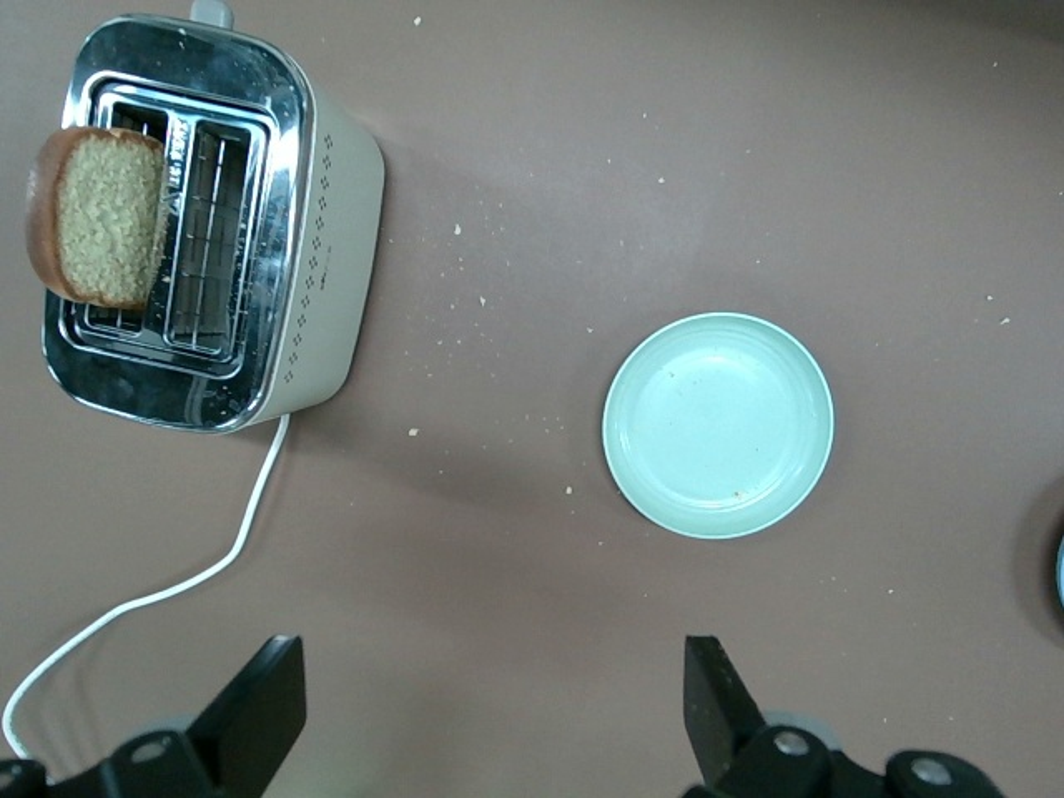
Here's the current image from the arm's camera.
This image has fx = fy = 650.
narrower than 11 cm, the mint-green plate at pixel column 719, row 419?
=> no
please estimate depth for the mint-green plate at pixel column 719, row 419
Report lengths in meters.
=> It's 0.570 m away.
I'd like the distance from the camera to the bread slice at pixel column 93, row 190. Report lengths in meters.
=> Its depth is about 0.365 m.
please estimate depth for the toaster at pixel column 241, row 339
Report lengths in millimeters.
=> Close to 401 mm.
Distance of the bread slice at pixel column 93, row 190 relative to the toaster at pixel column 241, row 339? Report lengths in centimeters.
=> Around 11.3 cm, point to point.
